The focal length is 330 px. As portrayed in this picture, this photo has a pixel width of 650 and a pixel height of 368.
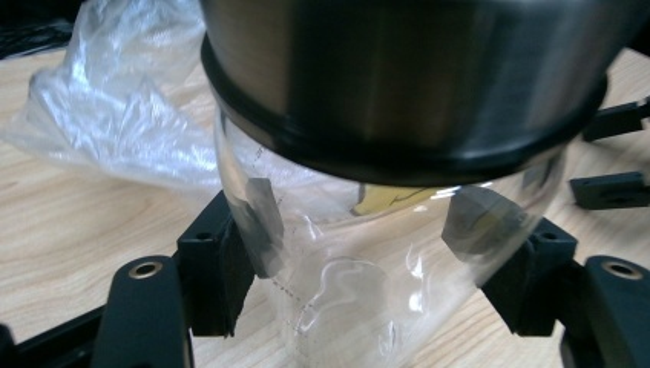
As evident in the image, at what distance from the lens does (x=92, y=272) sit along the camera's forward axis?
0.188 metres

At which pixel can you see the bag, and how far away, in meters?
(114, 115), 0.141 meters

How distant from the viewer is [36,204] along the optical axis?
0.705ft

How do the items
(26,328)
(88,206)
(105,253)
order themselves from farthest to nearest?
(88,206)
(105,253)
(26,328)

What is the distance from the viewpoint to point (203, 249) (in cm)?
7.0

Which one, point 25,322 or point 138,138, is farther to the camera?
point 25,322

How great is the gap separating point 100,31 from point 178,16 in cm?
5.2

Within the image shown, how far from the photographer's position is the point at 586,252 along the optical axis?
0.701ft

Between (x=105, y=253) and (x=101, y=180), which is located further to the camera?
(x=101, y=180)

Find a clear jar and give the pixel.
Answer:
[345, 307]

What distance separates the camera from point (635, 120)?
0.256 m

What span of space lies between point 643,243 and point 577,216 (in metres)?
0.040

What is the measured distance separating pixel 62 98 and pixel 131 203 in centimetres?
10.7

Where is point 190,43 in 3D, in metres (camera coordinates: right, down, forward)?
(-0.088, -0.093, 0.219)

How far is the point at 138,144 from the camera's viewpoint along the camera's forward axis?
0.133 meters

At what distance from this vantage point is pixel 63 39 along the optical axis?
150.4 centimetres

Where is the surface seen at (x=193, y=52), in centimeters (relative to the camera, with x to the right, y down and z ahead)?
(-8.7, -8.8, 22.2)

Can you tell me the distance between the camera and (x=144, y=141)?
0.134 meters

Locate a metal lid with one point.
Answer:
(399, 69)

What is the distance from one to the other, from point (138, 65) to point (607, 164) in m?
0.353
